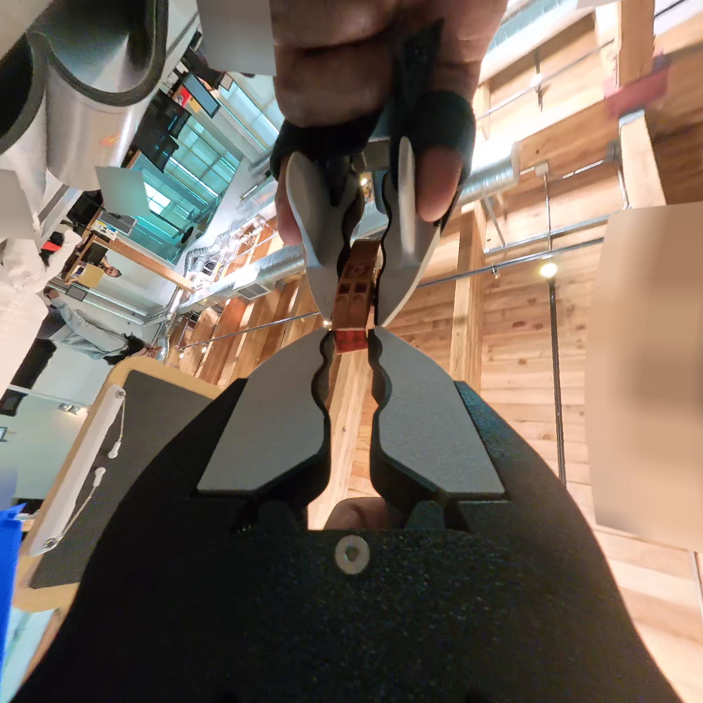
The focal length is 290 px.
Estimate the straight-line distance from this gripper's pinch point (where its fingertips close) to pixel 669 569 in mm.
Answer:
2467

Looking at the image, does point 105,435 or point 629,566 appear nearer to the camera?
point 105,435

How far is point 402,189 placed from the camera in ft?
0.350

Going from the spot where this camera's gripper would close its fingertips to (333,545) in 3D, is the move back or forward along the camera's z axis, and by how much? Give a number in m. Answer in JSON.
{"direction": "back", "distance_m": 0.093}

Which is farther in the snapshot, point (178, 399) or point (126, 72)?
point (178, 399)

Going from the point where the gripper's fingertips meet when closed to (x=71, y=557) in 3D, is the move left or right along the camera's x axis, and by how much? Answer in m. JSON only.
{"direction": "left", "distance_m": 0.364}

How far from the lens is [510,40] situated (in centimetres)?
331.8

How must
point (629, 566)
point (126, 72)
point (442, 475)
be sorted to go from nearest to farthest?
point (442, 475) < point (126, 72) < point (629, 566)

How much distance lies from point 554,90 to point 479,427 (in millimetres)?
5035

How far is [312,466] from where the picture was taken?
0.069 m

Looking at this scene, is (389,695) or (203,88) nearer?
(389,695)

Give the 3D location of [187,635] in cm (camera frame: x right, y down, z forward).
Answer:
(-2.3, 3.9, 4.1)

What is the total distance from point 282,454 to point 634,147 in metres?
3.392

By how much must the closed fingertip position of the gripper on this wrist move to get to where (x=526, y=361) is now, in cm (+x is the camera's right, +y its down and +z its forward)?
(145.7, 9.0, 230.8)

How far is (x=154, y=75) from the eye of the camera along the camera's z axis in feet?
0.462

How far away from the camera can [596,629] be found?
45 millimetres

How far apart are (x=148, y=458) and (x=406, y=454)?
0.554 m

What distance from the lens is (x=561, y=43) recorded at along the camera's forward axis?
3.647 metres

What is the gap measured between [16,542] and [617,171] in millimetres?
3912

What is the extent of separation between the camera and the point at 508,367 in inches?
99.48

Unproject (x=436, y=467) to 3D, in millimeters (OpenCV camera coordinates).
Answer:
(20, 27, 68)

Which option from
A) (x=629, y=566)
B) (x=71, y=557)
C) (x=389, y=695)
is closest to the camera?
(x=389, y=695)

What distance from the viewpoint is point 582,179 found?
9.094ft

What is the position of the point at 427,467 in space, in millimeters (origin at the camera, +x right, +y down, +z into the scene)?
(18, 27, 68)

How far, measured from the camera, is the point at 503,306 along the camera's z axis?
2.765 m

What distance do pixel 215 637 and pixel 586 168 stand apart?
3.851 m

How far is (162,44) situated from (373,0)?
0.389 feet
